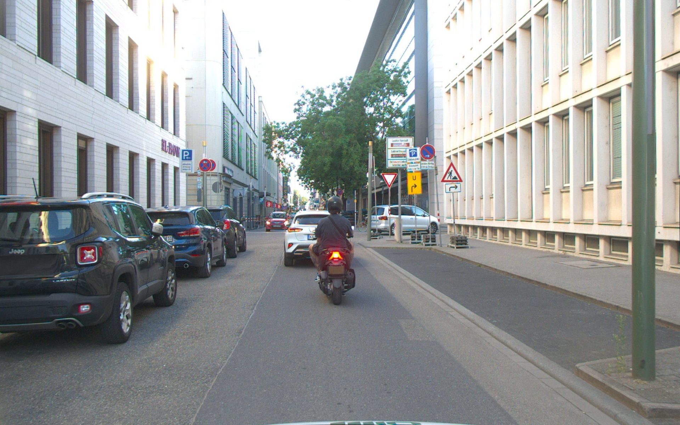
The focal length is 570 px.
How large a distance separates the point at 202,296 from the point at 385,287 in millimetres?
3670

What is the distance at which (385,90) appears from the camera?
42.7 metres

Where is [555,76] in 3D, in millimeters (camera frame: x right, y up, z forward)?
(6127, 3696, 16704)

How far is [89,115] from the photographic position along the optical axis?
17371mm

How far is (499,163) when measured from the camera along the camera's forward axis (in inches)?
862

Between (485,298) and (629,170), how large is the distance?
5.42m

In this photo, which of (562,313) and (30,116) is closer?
(562,313)

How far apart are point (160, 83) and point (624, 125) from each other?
19822 millimetres

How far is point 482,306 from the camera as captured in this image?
357 inches

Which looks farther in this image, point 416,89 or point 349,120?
point 416,89

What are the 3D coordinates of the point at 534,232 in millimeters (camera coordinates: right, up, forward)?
(6292, -746, 19040)

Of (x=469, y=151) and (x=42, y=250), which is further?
(x=469, y=151)

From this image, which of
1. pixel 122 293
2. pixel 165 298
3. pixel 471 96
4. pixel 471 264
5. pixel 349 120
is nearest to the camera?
pixel 122 293

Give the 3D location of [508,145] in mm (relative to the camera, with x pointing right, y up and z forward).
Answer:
(5893, 2207, 20638)

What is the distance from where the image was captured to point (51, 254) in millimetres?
5986

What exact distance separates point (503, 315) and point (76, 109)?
13.5 meters

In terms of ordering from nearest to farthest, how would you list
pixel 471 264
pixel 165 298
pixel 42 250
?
pixel 42 250 < pixel 165 298 < pixel 471 264

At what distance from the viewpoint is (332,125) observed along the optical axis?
4110cm

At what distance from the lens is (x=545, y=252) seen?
57.9 ft

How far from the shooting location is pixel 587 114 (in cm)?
1530

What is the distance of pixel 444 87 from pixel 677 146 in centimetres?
1918

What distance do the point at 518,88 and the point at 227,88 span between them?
32249mm

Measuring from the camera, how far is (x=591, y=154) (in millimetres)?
15298
